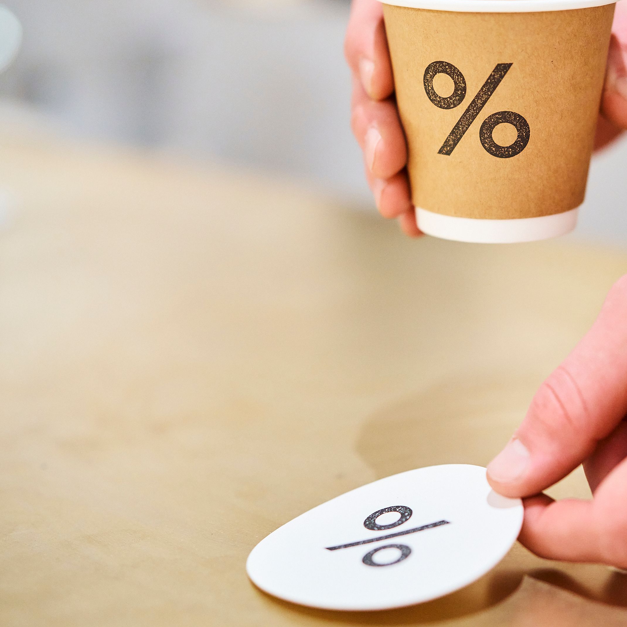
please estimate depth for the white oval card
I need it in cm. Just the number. 50.2
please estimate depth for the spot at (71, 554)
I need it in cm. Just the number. 51.5
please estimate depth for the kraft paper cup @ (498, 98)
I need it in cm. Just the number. 55.4
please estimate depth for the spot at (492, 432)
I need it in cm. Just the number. 59.6
